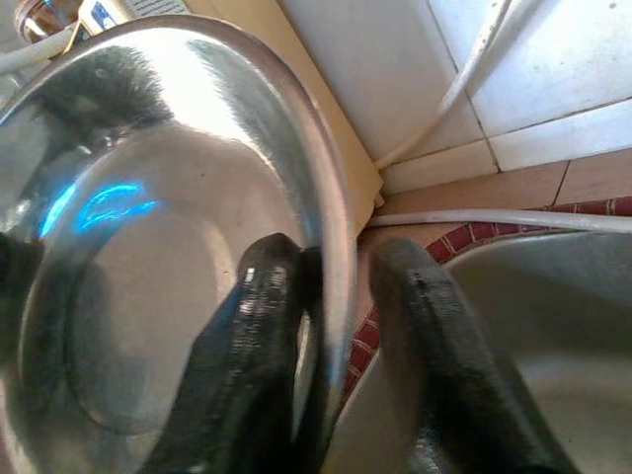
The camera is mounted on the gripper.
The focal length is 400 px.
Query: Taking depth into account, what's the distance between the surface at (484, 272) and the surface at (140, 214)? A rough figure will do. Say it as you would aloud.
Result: twenty-six centimetres
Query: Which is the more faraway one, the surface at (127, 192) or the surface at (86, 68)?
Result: the surface at (127, 192)
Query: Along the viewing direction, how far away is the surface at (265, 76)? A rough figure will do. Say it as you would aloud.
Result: ten centimetres
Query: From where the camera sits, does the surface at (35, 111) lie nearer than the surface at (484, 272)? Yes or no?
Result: yes
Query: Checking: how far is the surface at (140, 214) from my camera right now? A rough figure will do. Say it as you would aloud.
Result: sixteen centimetres
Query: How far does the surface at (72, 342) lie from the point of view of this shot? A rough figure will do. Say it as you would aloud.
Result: sixteen centimetres
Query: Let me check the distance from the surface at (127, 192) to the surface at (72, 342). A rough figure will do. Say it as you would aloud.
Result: six centimetres
